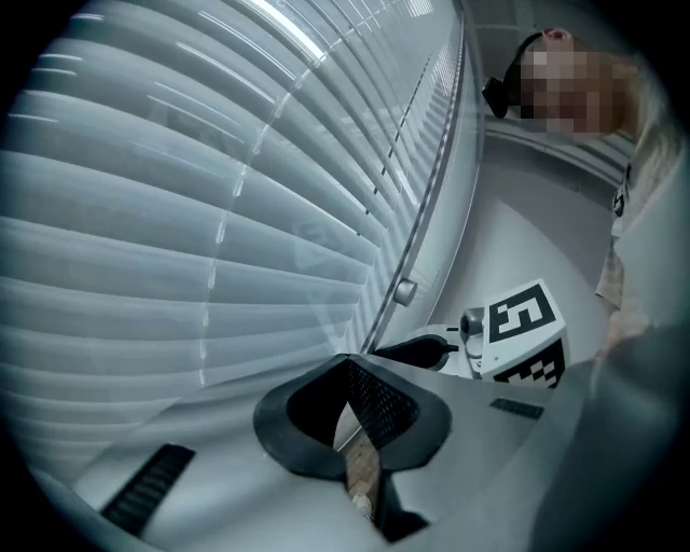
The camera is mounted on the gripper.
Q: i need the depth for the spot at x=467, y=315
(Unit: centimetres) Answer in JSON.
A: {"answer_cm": 13.4}
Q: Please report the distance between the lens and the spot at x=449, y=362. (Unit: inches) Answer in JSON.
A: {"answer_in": 5.1}
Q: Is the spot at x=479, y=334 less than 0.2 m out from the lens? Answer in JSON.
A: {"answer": true}
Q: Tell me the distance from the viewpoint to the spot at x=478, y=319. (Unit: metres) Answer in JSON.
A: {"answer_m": 0.124}
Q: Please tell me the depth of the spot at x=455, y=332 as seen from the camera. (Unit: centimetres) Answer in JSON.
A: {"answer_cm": 15.7}
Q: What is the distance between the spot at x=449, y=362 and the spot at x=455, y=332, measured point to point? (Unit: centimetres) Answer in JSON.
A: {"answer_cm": 4.2}
